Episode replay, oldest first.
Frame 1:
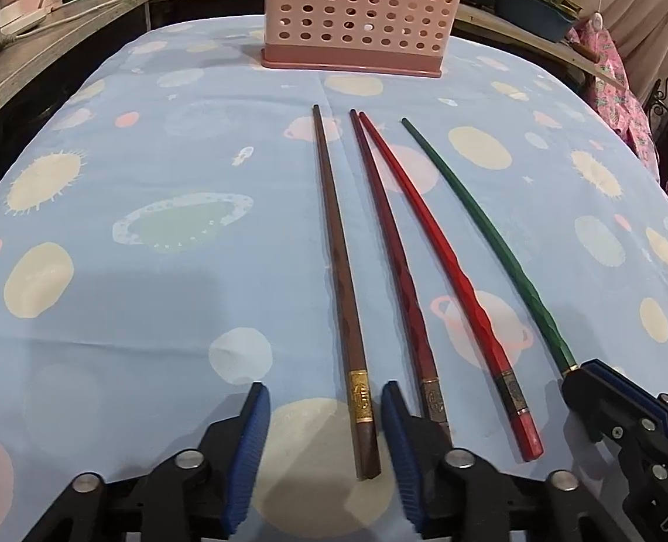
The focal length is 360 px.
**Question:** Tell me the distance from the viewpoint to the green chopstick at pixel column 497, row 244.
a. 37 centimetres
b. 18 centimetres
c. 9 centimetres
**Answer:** b. 18 centimetres

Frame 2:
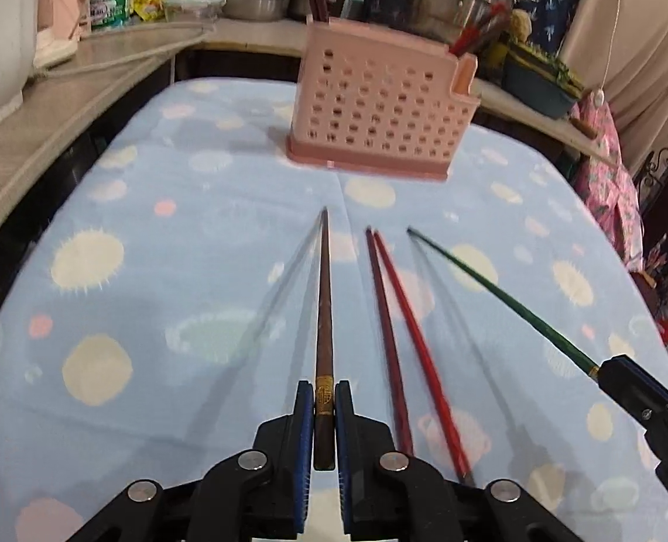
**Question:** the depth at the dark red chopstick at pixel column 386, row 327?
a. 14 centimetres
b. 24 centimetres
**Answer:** b. 24 centimetres

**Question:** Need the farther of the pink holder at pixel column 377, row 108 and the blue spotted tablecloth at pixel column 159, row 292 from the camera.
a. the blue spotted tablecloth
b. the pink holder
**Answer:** b. the pink holder

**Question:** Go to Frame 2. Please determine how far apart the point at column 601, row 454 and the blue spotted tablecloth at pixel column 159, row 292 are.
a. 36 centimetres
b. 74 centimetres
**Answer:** a. 36 centimetres

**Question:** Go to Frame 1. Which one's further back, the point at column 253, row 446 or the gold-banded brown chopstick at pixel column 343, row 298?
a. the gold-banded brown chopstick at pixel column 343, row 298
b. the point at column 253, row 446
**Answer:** a. the gold-banded brown chopstick at pixel column 343, row 298

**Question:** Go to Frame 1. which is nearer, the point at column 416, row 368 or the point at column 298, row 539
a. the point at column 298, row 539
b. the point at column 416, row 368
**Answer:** a. the point at column 298, row 539

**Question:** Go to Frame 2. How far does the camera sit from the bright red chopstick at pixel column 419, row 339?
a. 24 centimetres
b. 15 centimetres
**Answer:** a. 24 centimetres

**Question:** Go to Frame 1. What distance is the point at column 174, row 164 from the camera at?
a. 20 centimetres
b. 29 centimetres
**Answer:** a. 20 centimetres

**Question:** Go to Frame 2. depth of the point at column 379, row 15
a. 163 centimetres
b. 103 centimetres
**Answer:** b. 103 centimetres

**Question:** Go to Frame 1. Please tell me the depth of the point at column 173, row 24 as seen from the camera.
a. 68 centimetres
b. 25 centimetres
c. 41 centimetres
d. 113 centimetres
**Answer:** c. 41 centimetres

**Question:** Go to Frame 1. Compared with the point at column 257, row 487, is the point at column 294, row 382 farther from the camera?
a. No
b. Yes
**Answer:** b. Yes

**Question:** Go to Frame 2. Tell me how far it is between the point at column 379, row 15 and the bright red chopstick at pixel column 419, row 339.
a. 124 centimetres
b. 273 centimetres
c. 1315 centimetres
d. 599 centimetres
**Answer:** a. 124 centimetres

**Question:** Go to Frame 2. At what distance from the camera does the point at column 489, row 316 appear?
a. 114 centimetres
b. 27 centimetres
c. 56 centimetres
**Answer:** b. 27 centimetres

